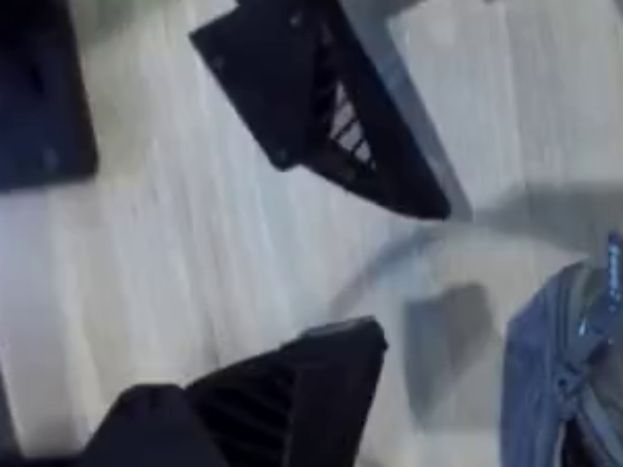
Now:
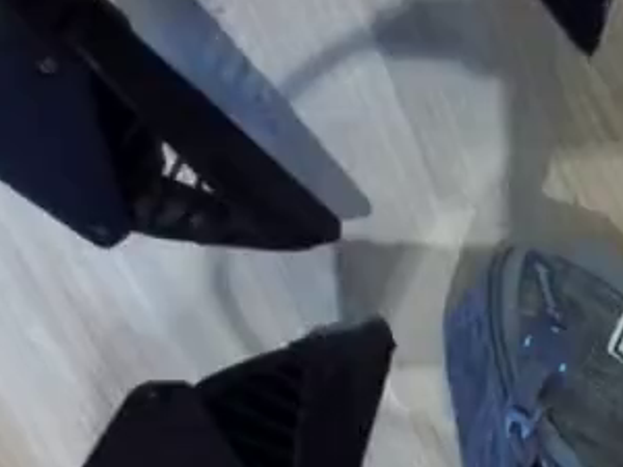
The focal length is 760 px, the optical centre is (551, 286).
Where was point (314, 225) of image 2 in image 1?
[431, 200]
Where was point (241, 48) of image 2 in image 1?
[408, 68]
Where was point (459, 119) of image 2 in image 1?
[563, 155]
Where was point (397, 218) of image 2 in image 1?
[493, 226]
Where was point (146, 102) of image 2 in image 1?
[350, 65]
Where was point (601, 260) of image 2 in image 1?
out of view
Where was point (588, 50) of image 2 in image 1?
out of view
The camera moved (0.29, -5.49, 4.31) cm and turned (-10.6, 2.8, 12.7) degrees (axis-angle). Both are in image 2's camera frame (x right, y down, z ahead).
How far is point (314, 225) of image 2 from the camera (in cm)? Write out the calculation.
Same point in image 1: (431, 200)
Lens distortion: small
Corrected for the turn = (431, 200) rotated by (10.6, -2.8, -12.7) degrees = (355, 87)
Shift in y = 87 − 225 = -138 px
Pixels from centre = 87 − 286 = -199 px
Depth = (focal length × move down − pixels from centre × move ahead) / shift = (760 × (-5.49) − (-199) × 4.31) / (-138) = (-4172.4 − (-857.69)) / (-138) = -3314.71 / (-138) = 24.0 cm
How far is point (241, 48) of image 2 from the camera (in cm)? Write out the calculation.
Same point in image 1: (408, 68)
Lens distortion: small
Corrected for the turn = (408, 68) rotated by (10.6, -2.8, -12.7) degrees = (293, -52)
Shift in y = -52 − 48 = -100 px
Pixels from centre = -52 − 286 = -338 px
Depth = (focal length × move down − pixels from centre × move ahead) / shift = (760 × (-5.49) − (-338) × 4.31) / (-100) = (-4172.4 − (-1456.78)) / (-100) = -2715.62 / (-100) = 27.2 cm
